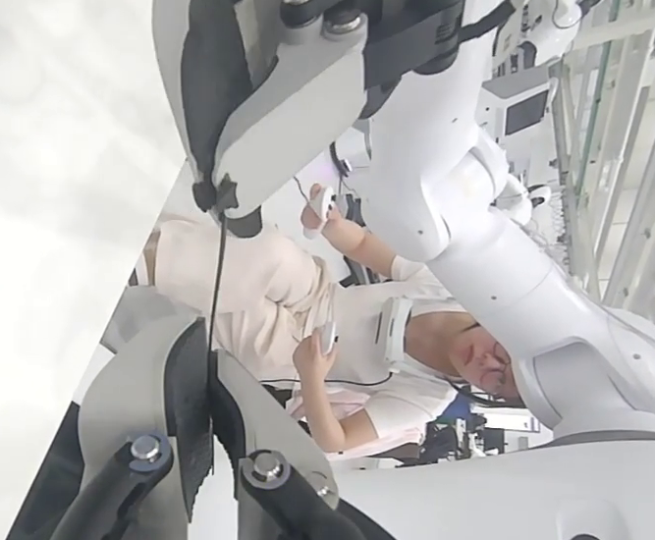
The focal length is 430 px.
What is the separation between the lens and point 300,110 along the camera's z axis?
0.115m

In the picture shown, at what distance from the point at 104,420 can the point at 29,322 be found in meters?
0.270

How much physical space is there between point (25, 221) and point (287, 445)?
308 millimetres

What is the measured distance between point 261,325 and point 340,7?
0.875 metres

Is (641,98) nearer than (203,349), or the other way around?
(203,349)

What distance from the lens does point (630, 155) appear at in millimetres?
4987

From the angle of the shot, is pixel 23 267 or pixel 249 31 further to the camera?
pixel 23 267

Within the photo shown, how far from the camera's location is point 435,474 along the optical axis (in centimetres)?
46.5

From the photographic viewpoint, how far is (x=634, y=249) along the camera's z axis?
204.03 inches

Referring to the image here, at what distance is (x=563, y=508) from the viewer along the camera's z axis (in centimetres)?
39.3

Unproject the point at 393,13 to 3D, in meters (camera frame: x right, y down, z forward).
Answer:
(0.013, -0.065, 0.134)

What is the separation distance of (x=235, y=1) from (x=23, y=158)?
10.92 inches

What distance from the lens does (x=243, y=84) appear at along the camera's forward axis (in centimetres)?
11.4

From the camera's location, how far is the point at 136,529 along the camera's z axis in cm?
7.1

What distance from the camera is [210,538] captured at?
386 millimetres

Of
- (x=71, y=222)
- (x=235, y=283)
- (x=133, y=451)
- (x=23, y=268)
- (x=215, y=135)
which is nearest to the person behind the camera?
(x=133, y=451)

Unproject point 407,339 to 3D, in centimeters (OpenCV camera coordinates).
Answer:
(14.7, 15.1, 97.4)
